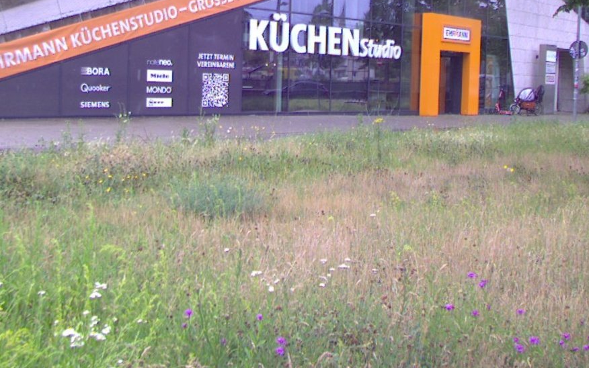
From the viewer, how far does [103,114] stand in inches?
702

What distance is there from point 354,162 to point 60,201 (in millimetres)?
4321

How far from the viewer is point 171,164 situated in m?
8.07

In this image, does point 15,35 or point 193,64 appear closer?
point 15,35

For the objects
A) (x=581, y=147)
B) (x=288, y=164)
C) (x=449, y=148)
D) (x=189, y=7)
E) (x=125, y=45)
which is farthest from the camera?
(x=189, y=7)

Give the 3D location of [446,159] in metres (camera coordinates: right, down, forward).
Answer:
(2.26, -0.37, 10.27)

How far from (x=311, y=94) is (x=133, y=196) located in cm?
2842

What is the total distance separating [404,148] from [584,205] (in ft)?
15.6

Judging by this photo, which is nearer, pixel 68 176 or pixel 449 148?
pixel 68 176

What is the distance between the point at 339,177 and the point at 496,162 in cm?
328

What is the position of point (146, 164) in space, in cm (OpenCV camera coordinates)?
(-174, -22, 771)

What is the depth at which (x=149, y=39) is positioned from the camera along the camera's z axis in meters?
18.4

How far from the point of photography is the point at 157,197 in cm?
671

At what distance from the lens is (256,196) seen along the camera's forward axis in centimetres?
648

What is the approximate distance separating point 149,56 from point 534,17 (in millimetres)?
22410

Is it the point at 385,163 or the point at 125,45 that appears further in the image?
the point at 125,45

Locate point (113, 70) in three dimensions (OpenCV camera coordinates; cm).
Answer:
(-499, -300, 1782)

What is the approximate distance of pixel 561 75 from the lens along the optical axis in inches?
1573

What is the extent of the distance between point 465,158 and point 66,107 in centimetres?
1083

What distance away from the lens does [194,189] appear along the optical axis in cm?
637

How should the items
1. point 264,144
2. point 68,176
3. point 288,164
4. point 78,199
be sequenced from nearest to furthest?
point 78,199 < point 68,176 < point 288,164 < point 264,144

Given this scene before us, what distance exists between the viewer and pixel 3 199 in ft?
19.5

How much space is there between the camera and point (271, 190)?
7.19 metres
